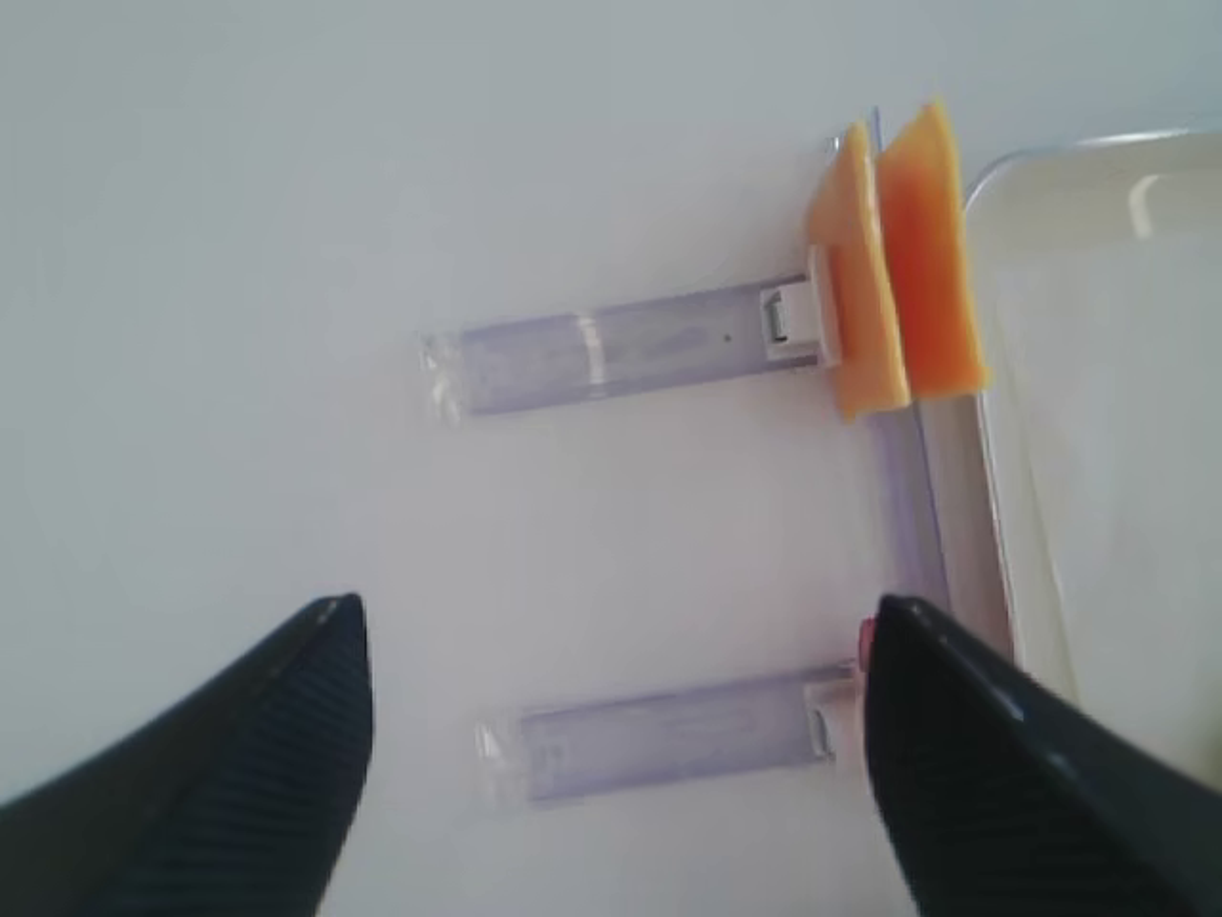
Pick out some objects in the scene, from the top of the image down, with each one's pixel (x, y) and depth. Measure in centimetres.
orange foam block: [917, 176]; 28.0 cm
orange foam block: [842, 218]; 29.1 cm
clear plastic tube: [724, 333]; 36.3 cm
white plastic tray: [1079, 497]; 35.8 cm
clear plastic tube: [552, 755]; 36.5 cm

